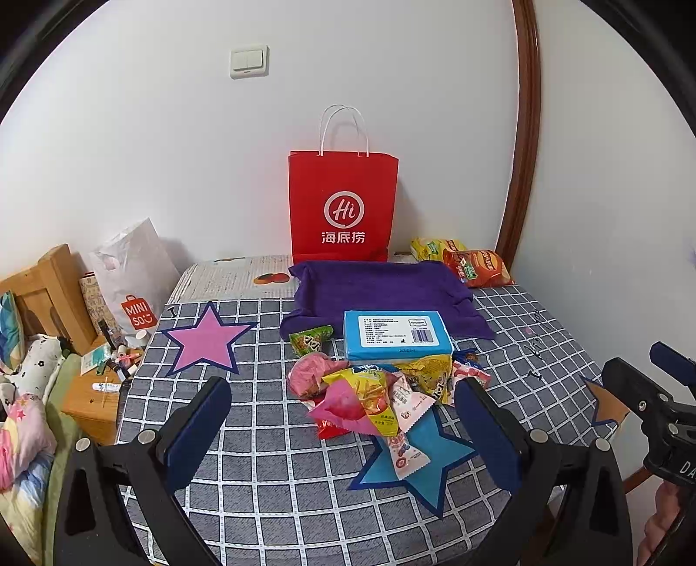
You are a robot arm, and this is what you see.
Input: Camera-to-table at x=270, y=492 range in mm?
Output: 229 mm
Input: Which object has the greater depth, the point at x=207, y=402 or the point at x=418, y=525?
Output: the point at x=418, y=525
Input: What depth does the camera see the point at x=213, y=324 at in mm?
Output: 452 mm
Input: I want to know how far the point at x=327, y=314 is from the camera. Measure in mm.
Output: 490 mm
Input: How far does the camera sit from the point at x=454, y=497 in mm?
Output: 226 mm
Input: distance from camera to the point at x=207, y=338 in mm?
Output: 422 mm
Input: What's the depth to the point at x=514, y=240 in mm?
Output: 751 mm
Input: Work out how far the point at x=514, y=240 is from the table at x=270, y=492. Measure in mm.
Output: 937 mm
